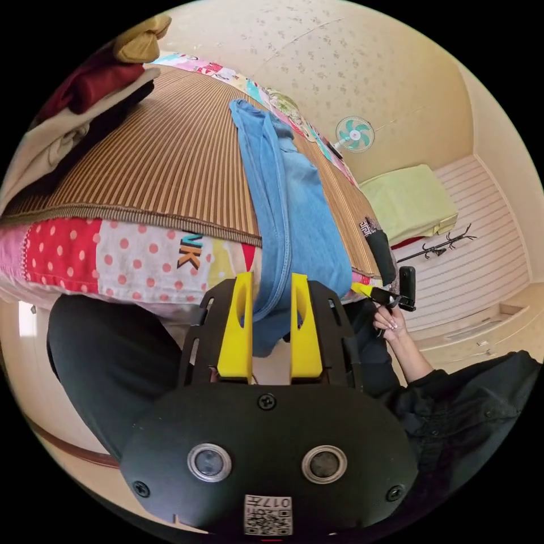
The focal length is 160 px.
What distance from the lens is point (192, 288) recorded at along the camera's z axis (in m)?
0.17

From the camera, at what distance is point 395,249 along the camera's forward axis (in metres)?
2.00

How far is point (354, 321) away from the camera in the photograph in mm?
497

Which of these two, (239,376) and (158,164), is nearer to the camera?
(239,376)

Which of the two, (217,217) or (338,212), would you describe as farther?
(338,212)

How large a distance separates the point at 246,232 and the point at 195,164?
12.7 cm

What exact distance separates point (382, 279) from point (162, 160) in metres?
0.88

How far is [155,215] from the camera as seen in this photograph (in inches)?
5.03

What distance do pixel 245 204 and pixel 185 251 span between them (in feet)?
0.38

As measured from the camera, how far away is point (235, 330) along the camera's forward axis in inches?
3.08

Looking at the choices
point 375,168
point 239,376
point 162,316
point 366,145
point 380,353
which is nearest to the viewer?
point 239,376

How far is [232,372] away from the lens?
0.06m

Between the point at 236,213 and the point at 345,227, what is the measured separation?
424 millimetres

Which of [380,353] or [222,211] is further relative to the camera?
[380,353]

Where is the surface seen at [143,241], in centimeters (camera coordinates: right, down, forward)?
(-12.7, -3.5, 12.5)

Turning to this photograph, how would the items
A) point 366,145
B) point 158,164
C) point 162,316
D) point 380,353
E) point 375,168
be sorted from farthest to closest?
point 375,168, point 366,145, point 380,353, point 162,316, point 158,164

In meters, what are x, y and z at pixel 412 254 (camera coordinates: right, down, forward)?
(2.011, -0.331, 1.794)

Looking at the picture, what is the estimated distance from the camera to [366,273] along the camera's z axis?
499 millimetres

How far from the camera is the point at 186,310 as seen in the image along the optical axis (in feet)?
0.62

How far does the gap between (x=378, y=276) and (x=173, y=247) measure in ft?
2.51

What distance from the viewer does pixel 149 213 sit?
0.405ft

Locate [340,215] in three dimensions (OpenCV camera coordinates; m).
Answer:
(0.238, -0.220, 0.515)

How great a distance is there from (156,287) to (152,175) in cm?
12.9
